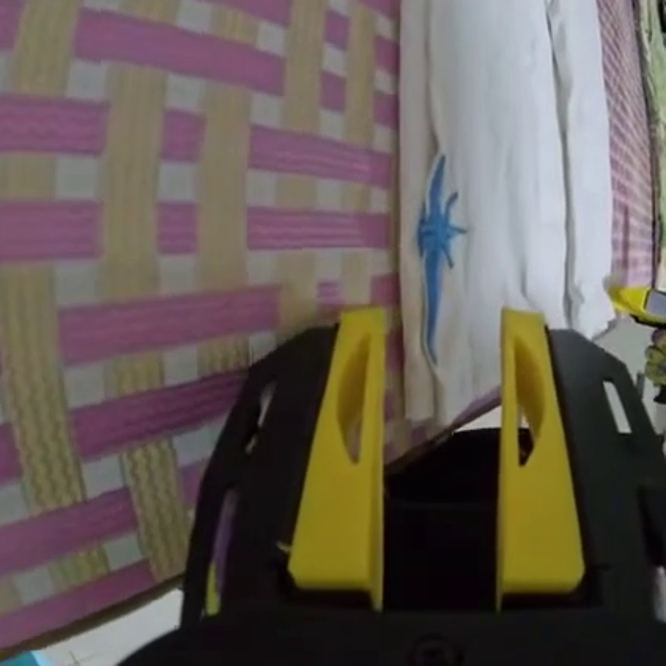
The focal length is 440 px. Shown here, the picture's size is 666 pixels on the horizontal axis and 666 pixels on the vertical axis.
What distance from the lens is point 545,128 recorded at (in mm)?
253

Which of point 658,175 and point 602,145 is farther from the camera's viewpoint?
point 658,175

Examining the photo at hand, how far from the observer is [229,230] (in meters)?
0.126

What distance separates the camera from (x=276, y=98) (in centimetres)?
12.9

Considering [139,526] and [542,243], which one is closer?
[139,526]

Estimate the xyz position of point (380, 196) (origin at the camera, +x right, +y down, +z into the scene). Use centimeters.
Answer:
(1.7, -5.2, 16.5)

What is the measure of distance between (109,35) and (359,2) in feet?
0.318

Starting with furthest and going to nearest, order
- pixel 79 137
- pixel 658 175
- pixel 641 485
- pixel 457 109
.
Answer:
pixel 658 175
pixel 457 109
pixel 79 137
pixel 641 485

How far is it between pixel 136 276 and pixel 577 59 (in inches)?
14.00

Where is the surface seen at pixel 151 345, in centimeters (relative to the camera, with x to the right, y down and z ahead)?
(-4.8, 0.4, 11.5)

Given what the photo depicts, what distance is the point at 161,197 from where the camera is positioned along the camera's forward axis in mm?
112

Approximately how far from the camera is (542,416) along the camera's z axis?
0.082m

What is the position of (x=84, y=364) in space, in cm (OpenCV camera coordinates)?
(-6.2, 0.8, 10.4)

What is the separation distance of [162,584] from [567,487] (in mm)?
118

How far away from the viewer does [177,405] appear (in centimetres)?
12.2

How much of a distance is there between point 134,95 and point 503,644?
0.441 feet

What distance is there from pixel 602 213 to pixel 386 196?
28.3 centimetres

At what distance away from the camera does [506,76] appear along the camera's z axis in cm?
21.2

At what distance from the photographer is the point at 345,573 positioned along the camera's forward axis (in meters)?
0.065

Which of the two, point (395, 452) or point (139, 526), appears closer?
point (139, 526)

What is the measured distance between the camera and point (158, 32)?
0.101 m

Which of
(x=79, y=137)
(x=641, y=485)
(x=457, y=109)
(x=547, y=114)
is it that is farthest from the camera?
(x=547, y=114)

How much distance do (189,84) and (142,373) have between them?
0.253 ft
